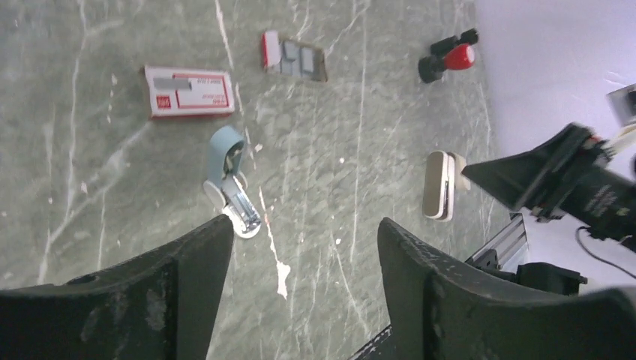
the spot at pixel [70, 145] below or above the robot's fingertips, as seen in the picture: above
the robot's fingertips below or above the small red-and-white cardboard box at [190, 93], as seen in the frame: below
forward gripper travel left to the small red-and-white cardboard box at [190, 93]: 138 mm
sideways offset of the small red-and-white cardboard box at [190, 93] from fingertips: 97 mm left
